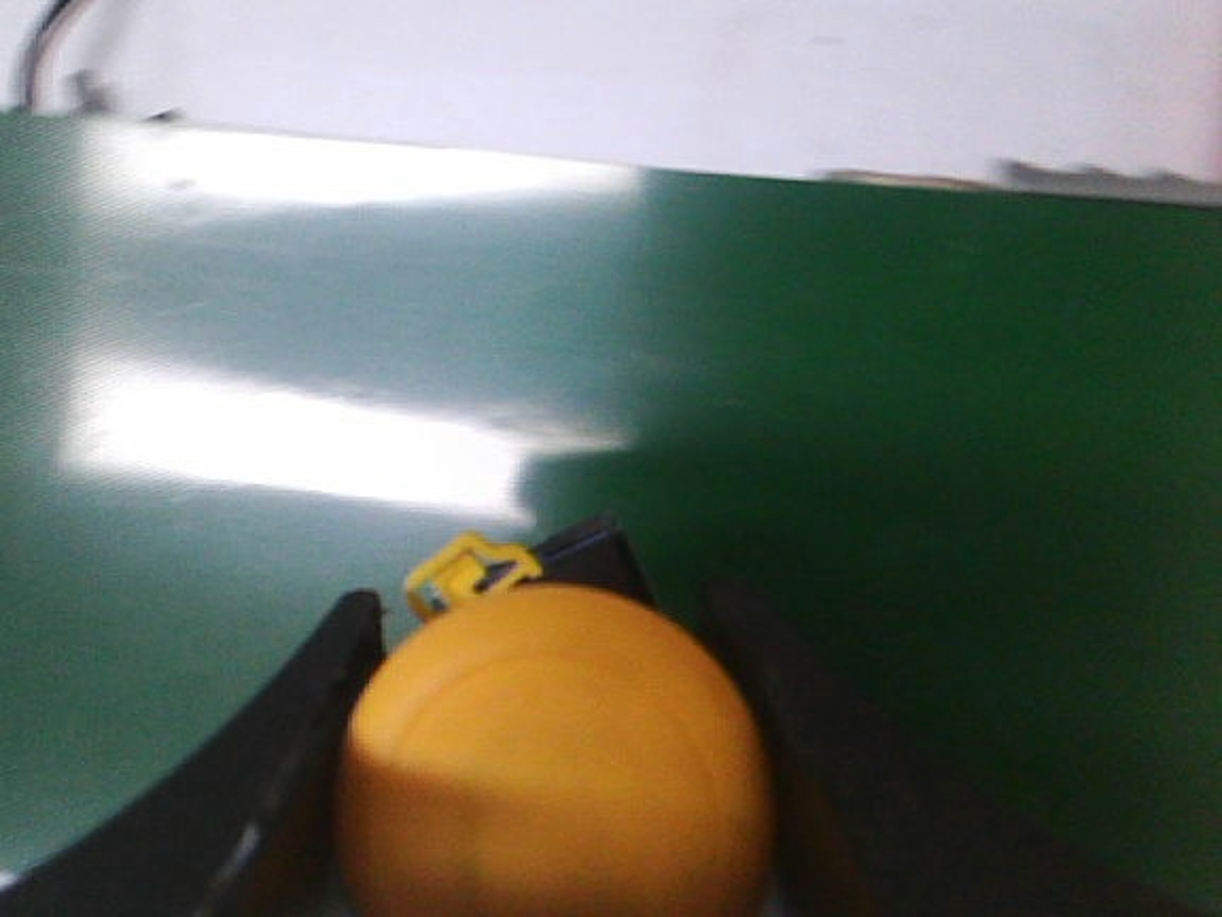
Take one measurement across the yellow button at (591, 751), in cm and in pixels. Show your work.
Real size ≈ 3.4 cm
Endpoints: (344, 751), (760, 751)
Apparent size = 760 - 344 = 416 px
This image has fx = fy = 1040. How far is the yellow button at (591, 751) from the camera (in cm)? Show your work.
Distance from the camera = focal length × real size / apparent size = 1040 × 3.4 / 416 = 8.5 cm
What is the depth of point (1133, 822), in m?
0.190
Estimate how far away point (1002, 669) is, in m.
0.194
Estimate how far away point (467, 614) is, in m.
0.095
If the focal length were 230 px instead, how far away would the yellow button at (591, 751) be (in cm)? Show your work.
Distance from the camera = focal length × real size / apparent size = 230 × 3.4 / 416 = 1.9 cm
